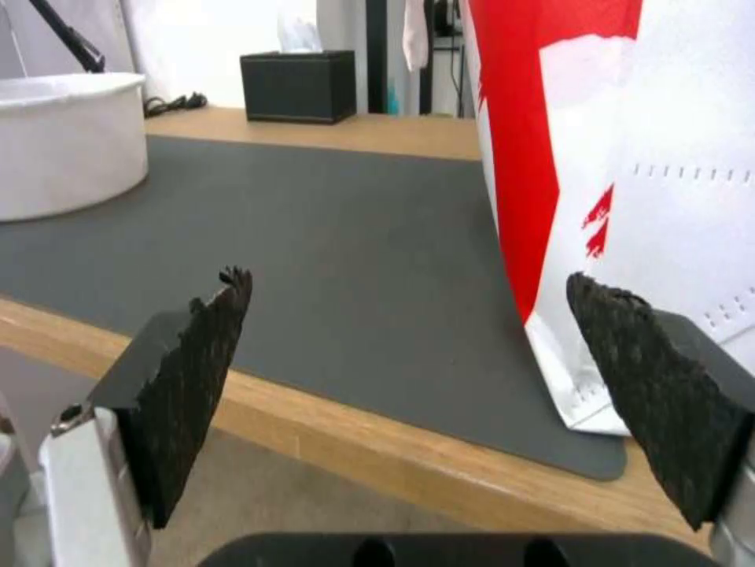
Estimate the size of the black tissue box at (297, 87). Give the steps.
Real size ≈ 22.8 cm
Opposite edges: (244, 89), (354, 86)
Size in pixels = √((354 - 244)² + (89 - 86)²) = 110 px
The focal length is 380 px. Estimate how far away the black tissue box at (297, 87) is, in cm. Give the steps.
Distance from the camera = focal length · real size / size in pixels = 380 · 22.8 / 110 = 78.8 cm
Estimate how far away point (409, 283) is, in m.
0.308
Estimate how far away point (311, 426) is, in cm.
21.6
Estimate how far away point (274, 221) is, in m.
0.401
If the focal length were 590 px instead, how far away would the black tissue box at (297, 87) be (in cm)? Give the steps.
Distance from the camera = focal length · real size / size in pixels = 590 · 22.8 / 110 = 122.3 cm
